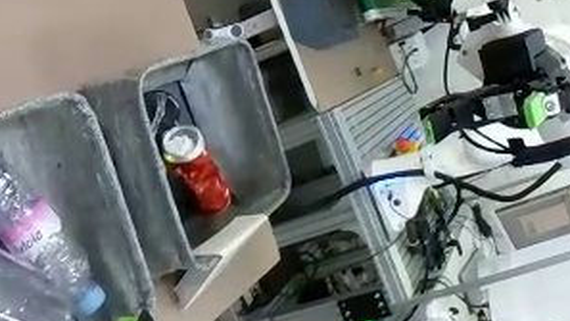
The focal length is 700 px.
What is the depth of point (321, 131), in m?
2.000
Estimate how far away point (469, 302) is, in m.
1.922
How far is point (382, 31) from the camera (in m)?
2.485
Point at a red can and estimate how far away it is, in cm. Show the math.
Location: (185, 156)
Endpoints: (173, 127), (217, 213)
Size in pixels = √((217 − 173)² + (213 − 127)²) = 97 px
True size ≈ 11.9 cm
Distance = focal length × true size ÷ size in pixels = 700 × 11.9 ÷ 97 = 85.9 cm
